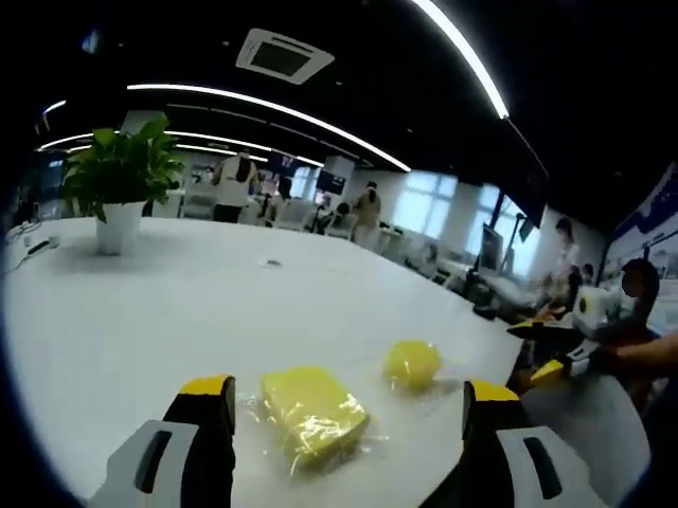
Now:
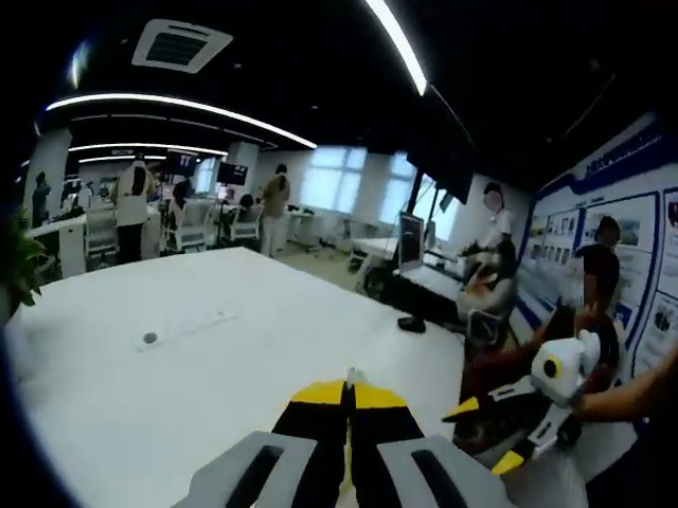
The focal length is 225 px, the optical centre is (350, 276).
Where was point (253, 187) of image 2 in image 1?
[349, 198]
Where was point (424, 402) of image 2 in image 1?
[487, 354]
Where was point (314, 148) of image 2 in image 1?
[407, 171]
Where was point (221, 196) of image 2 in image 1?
[318, 201]
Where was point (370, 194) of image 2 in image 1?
[457, 222]
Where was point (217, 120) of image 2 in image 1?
[316, 131]
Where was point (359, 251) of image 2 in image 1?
[443, 270]
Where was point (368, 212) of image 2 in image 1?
[454, 240]
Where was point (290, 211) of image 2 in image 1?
[381, 227]
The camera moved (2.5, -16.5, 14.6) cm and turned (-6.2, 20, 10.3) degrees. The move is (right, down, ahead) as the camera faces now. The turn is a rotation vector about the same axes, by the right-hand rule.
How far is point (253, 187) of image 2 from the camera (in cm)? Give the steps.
Same point in image 1: (349, 198)
Lens distortion: too large to triangulate
Depth by eye ≈ 555.1 cm
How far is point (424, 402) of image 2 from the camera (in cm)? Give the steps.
Same point in image 1: (487, 354)
Lens distortion: too large to triangulate
Depth by eye ≈ 37.5 cm
